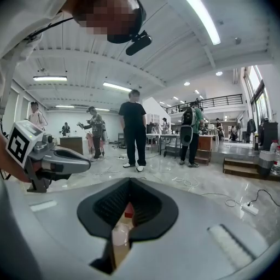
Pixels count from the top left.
Can you tell if point x=168, y=143 is more than 2.2 m away from the camera? Format: JSON Answer: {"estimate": true}
What's the straight distance from point x=183, y=120 over to point x=84, y=74 in m? A rough figure will do. Format: JSON Answer: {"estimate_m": 3.5}
point x=183, y=120 further than 3 m from cam
Format: JSON Answer: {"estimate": false}
Is the camera closer to point x=84, y=74 than to point x=157, y=172? Format: JSON Answer: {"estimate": false}
Can you estimate how far point x=157, y=172 is from point x=90, y=100 in m? A rough figure will do. Format: JSON Answer: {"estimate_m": 5.3}
Is point x=114, y=102 nearer the camera than point x=167, y=152, or is it the reverse? Format: JSON Answer: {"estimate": "point x=167, y=152"}
What's the depth of point x=90, y=100 in this frame in m? A rough figure will do. Format: JSON Answer: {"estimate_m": 4.3}
